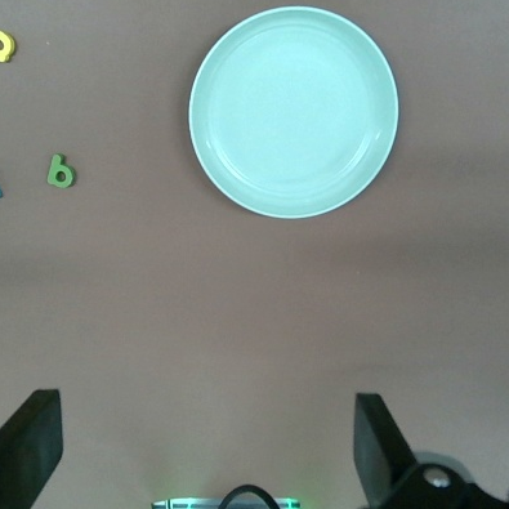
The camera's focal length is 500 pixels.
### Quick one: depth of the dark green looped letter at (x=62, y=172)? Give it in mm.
515 millimetres

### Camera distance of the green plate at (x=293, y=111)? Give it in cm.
49.1 centimetres

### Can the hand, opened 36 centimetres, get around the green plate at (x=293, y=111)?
yep

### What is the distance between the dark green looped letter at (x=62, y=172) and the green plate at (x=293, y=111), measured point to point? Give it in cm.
24.4 centimetres

